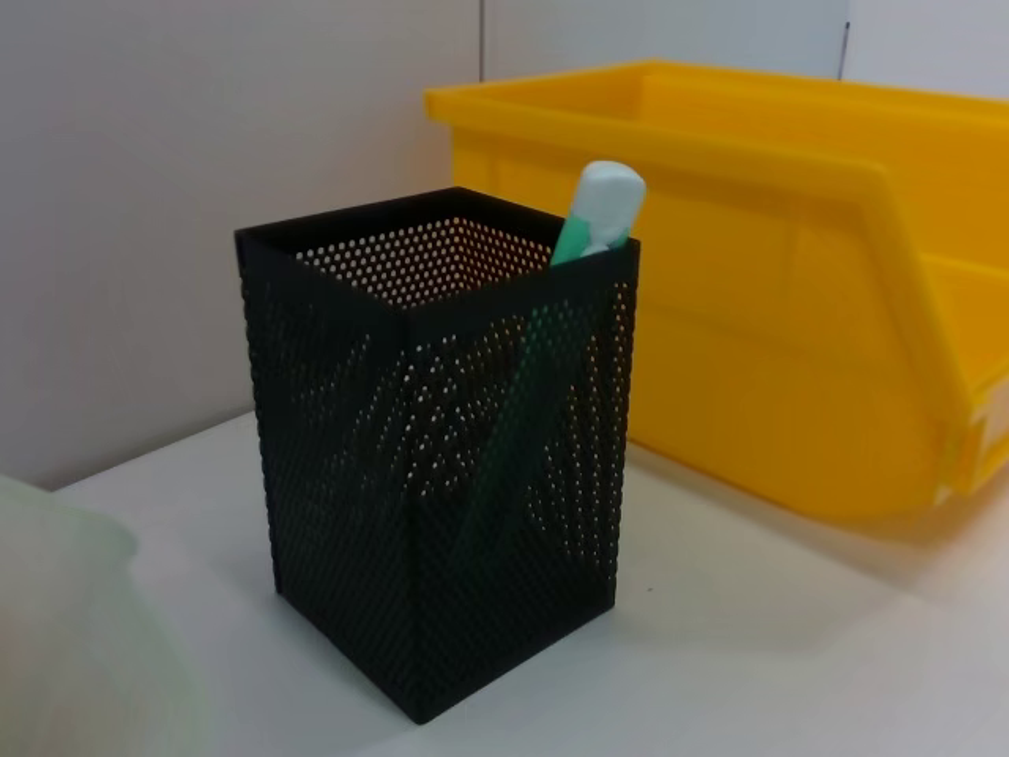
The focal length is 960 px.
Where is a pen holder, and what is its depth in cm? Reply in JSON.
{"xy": [429, 363], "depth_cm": 19.8}
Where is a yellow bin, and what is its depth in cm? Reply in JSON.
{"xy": [822, 350], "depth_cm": 28.5}
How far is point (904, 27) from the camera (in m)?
0.694
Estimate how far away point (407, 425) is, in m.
0.201
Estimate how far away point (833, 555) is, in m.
0.300
